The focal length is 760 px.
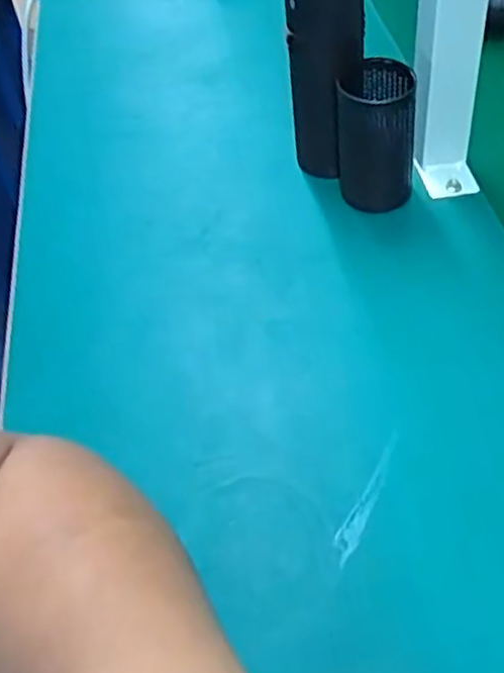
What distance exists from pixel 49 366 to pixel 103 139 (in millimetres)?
228

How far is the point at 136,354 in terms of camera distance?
0.497m

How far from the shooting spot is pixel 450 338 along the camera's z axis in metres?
0.475

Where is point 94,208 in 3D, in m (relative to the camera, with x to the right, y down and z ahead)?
(-0.117, -0.097, 0.581)

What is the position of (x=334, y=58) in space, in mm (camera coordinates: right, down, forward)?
(56, -192, 499)

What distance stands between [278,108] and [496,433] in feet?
1.131

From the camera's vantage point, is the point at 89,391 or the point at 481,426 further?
the point at 89,391

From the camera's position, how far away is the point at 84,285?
53.6 cm

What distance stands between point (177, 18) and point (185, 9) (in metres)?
0.025

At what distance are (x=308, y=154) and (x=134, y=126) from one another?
0.534 ft

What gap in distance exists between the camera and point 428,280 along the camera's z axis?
508mm

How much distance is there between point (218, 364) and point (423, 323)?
5.25 inches

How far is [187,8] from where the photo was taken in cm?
77.8

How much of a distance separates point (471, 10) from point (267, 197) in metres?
0.205

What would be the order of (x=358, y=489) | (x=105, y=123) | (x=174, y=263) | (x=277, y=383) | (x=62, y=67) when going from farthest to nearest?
(x=62, y=67) → (x=105, y=123) → (x=174, y=263) → (x=277, y=383) → (x=358, y=489)

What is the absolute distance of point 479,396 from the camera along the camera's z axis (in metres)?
0.445

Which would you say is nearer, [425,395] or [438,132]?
[425,395]

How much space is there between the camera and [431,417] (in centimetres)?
44.2

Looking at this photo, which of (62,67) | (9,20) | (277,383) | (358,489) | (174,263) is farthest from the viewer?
(9,20)

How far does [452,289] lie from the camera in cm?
49.9

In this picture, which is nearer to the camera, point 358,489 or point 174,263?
point 358,489

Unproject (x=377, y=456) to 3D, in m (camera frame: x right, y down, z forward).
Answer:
(0.071, 0.066, 0.434)

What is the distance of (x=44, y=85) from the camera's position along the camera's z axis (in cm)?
71.4
